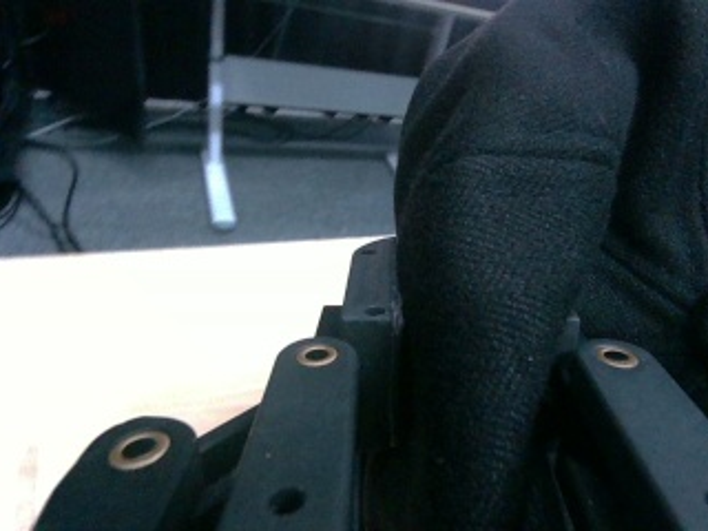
### Pixel (49, 158) is it farther from camera than pixel (147, 425)? (Y/N)
Y

### Pixel (233, 36) is it farther from camera than pixel (25, 434)? (Y/N)
Y

### Pixel (80, 228) is it farther from camera than pixel (262, 87)? (Y/N)
N

### So how far away from us is pixel (313, 116) in this picture? [m]
2.26 m

### How far off is pixel (262, 87) from pixel (80, 228)? [m]
0.71 m

### Work out how far pixel (147, 425) is from pixel (49, 158). [m]
1.83 m

